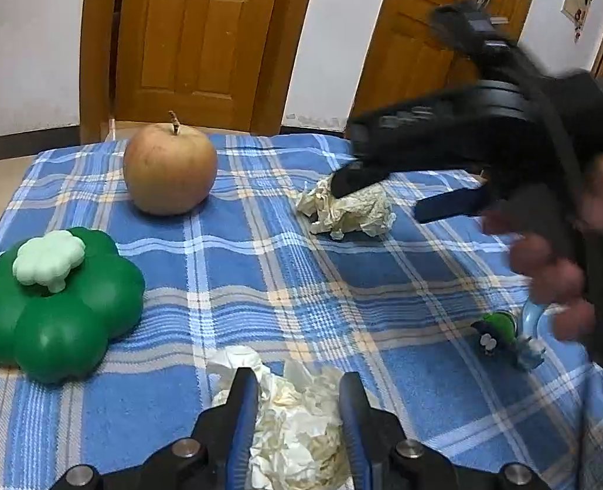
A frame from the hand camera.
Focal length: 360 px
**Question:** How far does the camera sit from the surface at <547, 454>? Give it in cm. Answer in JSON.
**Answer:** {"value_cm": 14.6}

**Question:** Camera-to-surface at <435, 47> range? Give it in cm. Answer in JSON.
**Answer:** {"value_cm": 202.4}

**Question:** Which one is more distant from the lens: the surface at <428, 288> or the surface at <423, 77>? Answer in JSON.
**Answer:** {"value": "surface at <423, 77>"}

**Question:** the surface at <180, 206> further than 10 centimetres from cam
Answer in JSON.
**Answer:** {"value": true}

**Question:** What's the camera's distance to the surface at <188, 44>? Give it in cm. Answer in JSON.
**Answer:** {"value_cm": 160.0}

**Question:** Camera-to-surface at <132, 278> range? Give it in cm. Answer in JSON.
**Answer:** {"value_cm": 16.6}

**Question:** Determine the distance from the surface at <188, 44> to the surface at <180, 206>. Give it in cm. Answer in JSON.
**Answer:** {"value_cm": 176.7}

